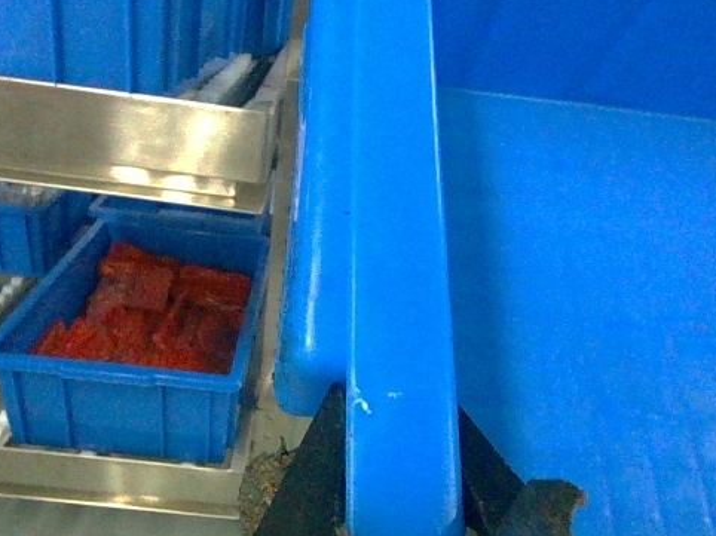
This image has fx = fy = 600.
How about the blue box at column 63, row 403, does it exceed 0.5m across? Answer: No.
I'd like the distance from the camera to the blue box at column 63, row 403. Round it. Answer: Approximately 0.80m.
